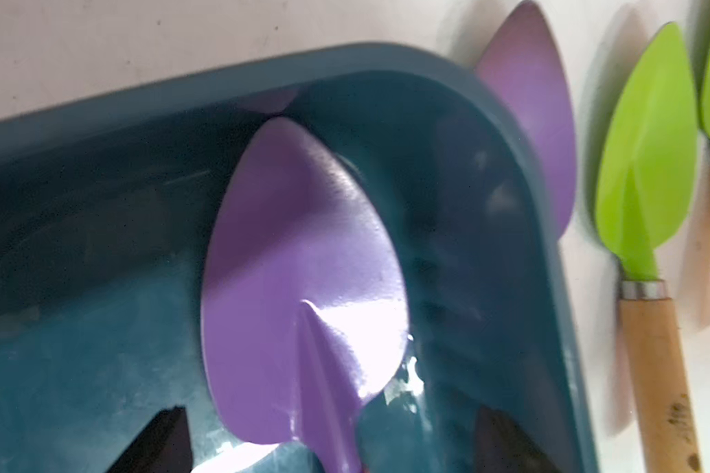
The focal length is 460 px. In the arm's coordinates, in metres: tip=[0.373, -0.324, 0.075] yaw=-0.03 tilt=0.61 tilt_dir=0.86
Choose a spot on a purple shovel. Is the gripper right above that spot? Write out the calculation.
Purple shovel: at (305, 305)
Going straight down, the gripper lands at: (254, 342)
Gap right in the picture ≈ 0.018 m
Gap up in the picture ≈ 0.010 m
Picture right, in the arm's axes = (cos(yaw), sin(yaw)) = (cos(-0.03), sin(-0.03)) = (1.000, -0.030)
Picture up, in the arm's axes = (-sin(yaw), cos(yaw)) = (0.030, 1.000)
Move = gap right × picture right + gap up × picture up = 0.018 × (1.000, -0.030) + 0.010 × (0.030, 1.000) = (0.018, 0.009) m
Goal = tip + move = (0.373, -0.324) + (0.018, 0.009) = (0.391, -0.315) m
Length of the move = √(0.018² + 0.009²) = 0.02012 m
Lined up (within 0.02 m)? 0.02012 ≥ 0.02, so no
